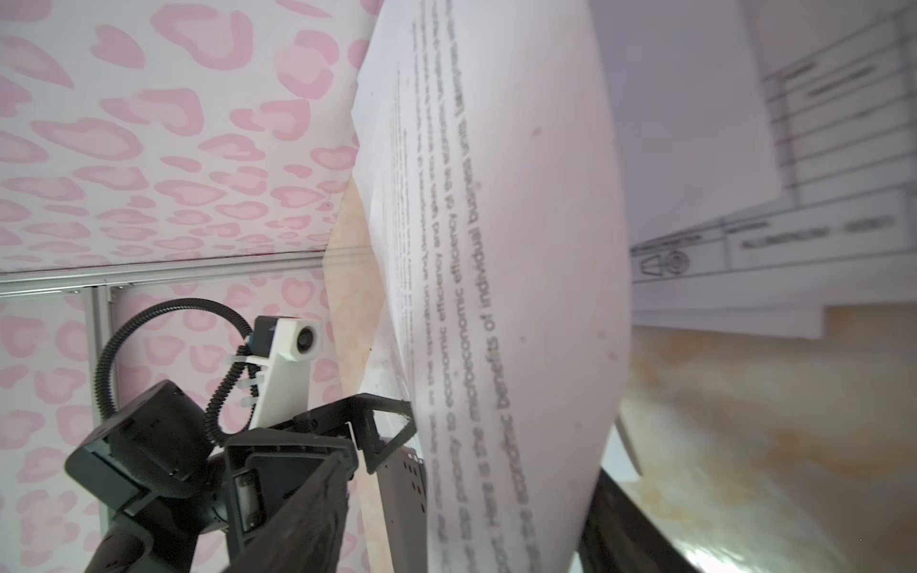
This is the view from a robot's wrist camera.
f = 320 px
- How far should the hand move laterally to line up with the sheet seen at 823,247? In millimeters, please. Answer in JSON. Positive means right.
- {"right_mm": 76}
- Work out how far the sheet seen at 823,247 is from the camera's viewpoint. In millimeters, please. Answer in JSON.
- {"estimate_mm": 65}
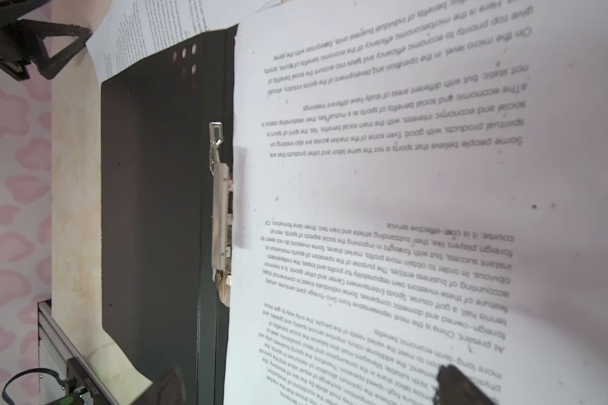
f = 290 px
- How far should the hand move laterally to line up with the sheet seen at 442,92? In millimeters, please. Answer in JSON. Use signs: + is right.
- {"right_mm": 62}
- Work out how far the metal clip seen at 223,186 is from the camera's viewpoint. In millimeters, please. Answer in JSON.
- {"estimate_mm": 196}
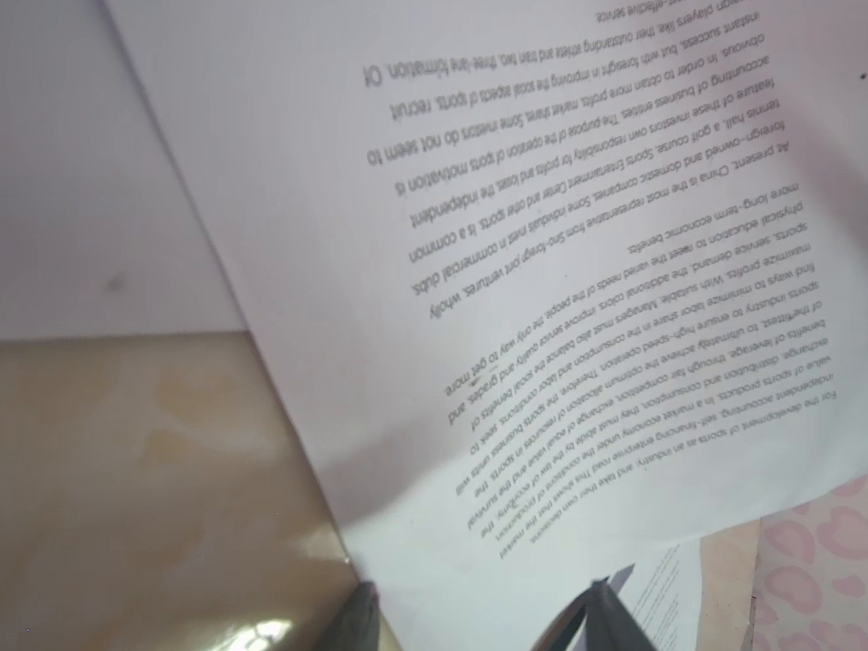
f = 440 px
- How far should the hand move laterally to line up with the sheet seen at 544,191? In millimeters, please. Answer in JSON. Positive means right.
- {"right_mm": 19}
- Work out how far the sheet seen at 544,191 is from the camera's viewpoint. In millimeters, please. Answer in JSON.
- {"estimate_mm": 116}
